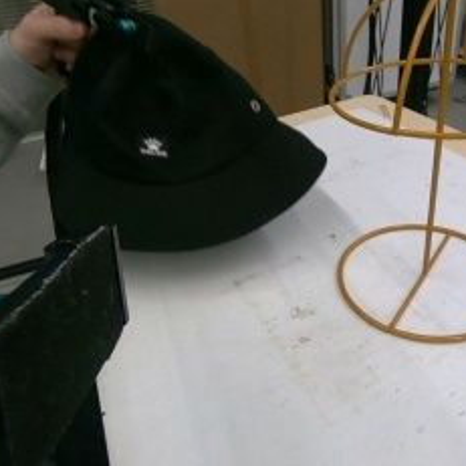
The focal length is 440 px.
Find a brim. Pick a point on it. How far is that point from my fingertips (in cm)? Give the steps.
Where the fingertips would meet: pixel (310, 249), depth ≈ 11.2 cm
Brim: pixel (194, 214), depth ≈ 41.8 cm
Ahead = object depth − fingertip depth = 41.8 − 11.2 = 30.6 cm
Right of the fingertips ≈ -8.6 cm
Down from the fingertips ≈ -1.5 cm
Total distance = √(ahead² + right² + down²) = √(30.6² + (-8.6)² + (-1.5)²) = 31.8 cm
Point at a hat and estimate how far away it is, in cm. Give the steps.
Position in the image: (180, 166)
Opposite edges: (69, 80), (237, 237)
Apparent size = √((237 − 69)² + (237 − 80)²) = 230 px
Real size ≈ 22.4 cm
Depth = focal length × real size / apparent size = 440 × 22.4 / 230 = 42.9 cm
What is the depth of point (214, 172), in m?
0.431
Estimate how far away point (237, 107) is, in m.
0.426
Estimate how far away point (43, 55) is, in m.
0.441
